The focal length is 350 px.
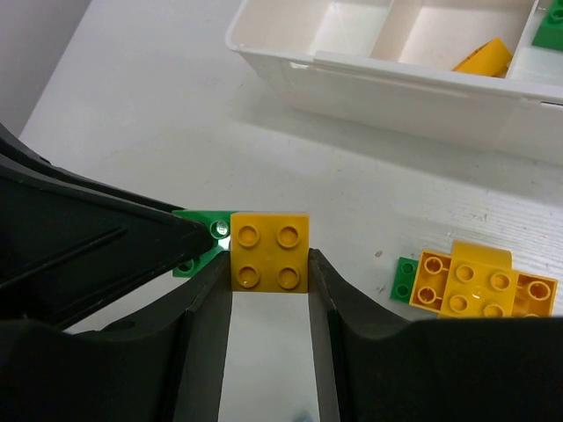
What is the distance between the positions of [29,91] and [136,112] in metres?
0.250

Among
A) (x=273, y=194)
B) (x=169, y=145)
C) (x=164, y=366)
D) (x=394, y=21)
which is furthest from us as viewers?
(x=169, y=145)

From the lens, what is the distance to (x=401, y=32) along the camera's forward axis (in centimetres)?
27.6

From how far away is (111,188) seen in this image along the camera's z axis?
0.155 m

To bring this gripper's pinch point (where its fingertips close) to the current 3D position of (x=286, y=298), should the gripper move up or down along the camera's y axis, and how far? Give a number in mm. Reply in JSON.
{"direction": "down", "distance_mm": 50}

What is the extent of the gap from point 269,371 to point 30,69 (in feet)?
1.951

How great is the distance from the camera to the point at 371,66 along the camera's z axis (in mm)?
204

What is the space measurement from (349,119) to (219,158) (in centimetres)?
13.4

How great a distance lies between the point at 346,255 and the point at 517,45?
0.675 ft

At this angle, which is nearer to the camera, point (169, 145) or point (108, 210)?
point (108, 210)

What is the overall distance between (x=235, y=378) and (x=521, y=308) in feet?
0.697

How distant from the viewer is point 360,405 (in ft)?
0.197

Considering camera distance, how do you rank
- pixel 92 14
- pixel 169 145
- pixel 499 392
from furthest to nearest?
pixel 92 14 → pixel 169 145 → pixel 499 392

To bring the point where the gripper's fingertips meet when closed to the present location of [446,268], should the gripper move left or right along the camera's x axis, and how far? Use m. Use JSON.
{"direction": "right", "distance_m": 0.093}

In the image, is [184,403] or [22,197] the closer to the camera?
[184,403]

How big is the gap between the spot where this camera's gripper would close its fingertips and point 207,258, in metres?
0.031

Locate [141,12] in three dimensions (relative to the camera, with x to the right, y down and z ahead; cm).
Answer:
(-19.3, -27.3, 46.7)

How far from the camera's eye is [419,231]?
0.853 feet

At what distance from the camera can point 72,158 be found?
1.438 feet

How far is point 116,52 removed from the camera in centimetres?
46.3

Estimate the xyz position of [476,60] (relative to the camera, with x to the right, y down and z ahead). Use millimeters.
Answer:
(134, -106, 238)

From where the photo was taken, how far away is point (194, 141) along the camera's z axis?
14.46 inches

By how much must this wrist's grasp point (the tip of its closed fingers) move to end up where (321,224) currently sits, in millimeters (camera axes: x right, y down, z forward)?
(37, -10, 141)

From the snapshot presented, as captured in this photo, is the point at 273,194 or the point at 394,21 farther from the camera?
the point at 273,194

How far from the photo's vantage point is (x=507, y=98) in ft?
0.592

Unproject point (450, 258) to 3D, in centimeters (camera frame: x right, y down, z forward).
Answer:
(9.0, 2.5, 18.6)

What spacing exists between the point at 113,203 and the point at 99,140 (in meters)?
0.342
